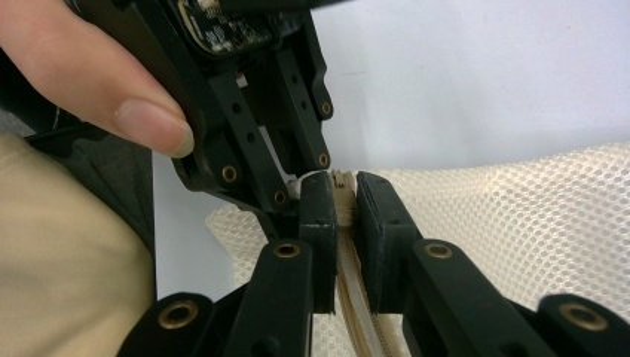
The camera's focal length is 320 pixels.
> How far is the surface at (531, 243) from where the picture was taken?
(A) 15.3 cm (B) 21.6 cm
A
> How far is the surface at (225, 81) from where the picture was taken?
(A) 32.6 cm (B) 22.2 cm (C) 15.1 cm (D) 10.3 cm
D
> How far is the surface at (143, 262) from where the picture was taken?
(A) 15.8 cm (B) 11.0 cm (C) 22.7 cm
C
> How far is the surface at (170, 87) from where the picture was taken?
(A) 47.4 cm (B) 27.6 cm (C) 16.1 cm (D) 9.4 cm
D
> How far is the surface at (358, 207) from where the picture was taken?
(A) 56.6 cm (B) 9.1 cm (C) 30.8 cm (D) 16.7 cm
B
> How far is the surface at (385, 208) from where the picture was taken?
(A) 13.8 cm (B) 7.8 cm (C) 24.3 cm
B
